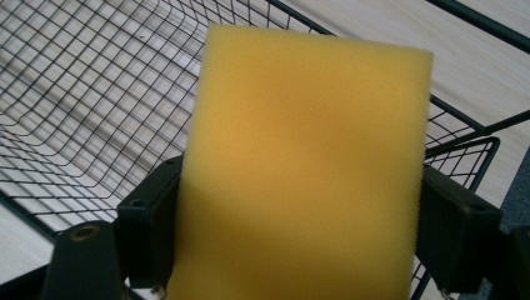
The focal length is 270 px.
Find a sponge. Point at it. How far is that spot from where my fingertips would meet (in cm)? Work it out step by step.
Where the fingertips would meet: pixel (285, 170), depth ≈ 11.2 cm
Sponge: pixel (306, 169), depth ≈ 6.8 cm
Forward = object depth - fingertip depth = 6.8 - 11.2 = -4.4 cm
Right of the fingertips ≈ 0.2 cm
Down from the fingertips ≈ -0.4 cm
Straight-line distance = √(forward² + right² + down²) = √((-4.4)² + 0.2² + (-0.4)²) = 4.4 cm
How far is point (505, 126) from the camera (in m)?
0.117
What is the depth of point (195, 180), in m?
0.070
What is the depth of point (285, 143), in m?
0.069
